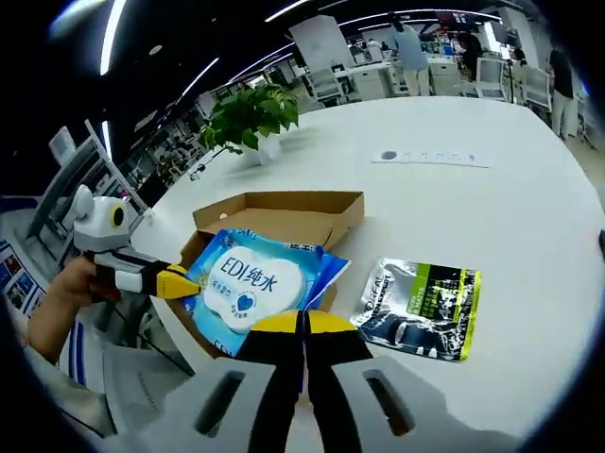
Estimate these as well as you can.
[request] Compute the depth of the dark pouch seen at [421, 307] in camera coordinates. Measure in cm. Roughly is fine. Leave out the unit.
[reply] 20
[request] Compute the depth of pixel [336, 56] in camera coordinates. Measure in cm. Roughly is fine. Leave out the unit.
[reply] 383
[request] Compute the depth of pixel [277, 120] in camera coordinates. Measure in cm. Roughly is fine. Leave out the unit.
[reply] 60
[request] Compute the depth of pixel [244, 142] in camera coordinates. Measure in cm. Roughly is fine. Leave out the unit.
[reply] 56
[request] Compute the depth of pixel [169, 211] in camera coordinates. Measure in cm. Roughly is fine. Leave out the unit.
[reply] 92
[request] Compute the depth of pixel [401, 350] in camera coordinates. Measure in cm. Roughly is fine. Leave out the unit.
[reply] 17
